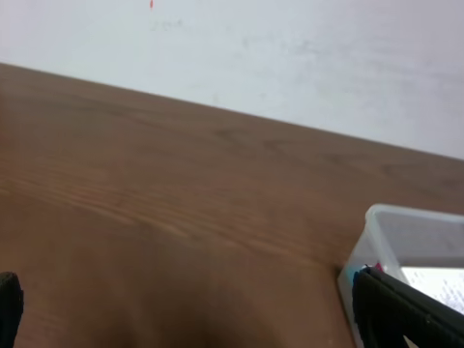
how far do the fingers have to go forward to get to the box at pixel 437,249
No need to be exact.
18cm forward.
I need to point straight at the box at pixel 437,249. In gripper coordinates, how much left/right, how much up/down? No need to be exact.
It's 24cm right and 13cm down in the gripper's frame.
